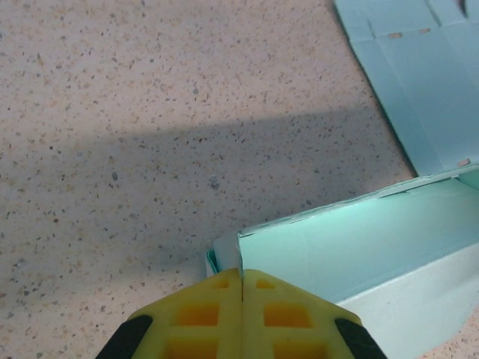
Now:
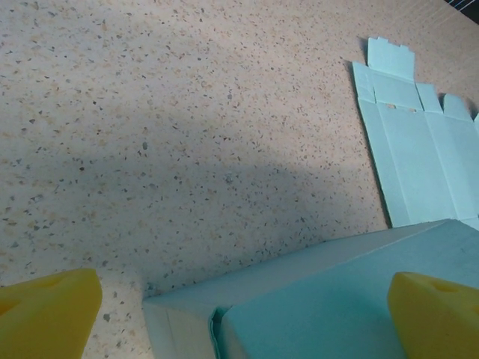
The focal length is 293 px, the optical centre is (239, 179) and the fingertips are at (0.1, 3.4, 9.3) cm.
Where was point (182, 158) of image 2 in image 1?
[157, 177]
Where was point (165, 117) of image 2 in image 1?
[129, 138]
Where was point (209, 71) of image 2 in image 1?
[166, 70]
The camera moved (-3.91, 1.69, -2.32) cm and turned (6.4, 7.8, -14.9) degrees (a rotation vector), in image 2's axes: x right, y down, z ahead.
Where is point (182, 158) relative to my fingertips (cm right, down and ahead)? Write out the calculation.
Match in image 1: (157, 177)
Lens distortion: small
Without the rotation = (157, 177) rotated by (-6.4, -7.8, 14.9) degrees = (111, 183)
Disparity in x = 111 − 182 = -71 px
Pixels from centre = 111 − 239 = -128 px
Depth = (focal length × move right − pixels from centre × move ahead) ÷ disparity = (293 × (-3.91) − (-128) × (-2.32)) ÷ (-71) = (-1145.63 − 296.96) ÷ (-71) = -1442.59 ÷ (-71) = 20.3 cm
Right of the camera = (x − centre x) × depth ÷ focal length = (182 − 239) × 20.3 ÷ 293 = -3.9 cm
Down from the camera = (y − centre y) × depth ÷ focal length = (158 − 179) × 20.3 ÷ 293 = -1.5 cm
From the fingertips = (right, down, depth) − fingertips = (-3.9, -1.5, 20.3) − (0.1, 3.4, 9.3) = (-4.0, -4.9, 11.0) cm
Is that point where the fingertips would close? no
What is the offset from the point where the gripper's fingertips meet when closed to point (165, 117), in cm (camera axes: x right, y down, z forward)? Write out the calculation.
Match in image 1: (129, 138)
Lens distortion: small
Without the rotation = (129, 138) rotated by (-6.4, -7.8, 14.9) degrees = (94, 136)
Disparity in x = 94 − 165 = -71 px
Pixels from centre = 94 − 239 = -145 px
Depth = (focal length × move right − pixels from centre × move ahead) ÷ disparity = (293 × (-3.91) − (-145) × (-2.32)) ÷ (-71) = (-1145.63 − 336.4) ÷ (-71) = -1482.03 ÷ (-71) = 20.9 cm
Right of the camera = (x − centre x) × depth ÷ focal length = (165 − 239) × 20.9 ÷ 293 = -5.3 cm
Down from the camera = (y − centre y) × depth ÷ focal length = (117 − 179) × 20.9 ÷ 293 = -4.4 cm
From the fingertips = (right, down, depth) − fingertips = (-5.3, -4.4, 20.9) − (0.1, 3.4, 9.3) = (-5.4, -7.8, 11.6) cm
Is that point where the fingertips would close? no
